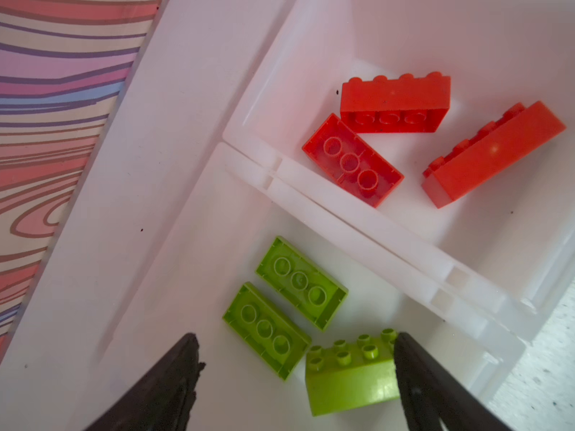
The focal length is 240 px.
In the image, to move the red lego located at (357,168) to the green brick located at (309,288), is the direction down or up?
down
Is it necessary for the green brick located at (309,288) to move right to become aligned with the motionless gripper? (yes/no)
no
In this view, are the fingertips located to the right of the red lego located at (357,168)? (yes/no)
no
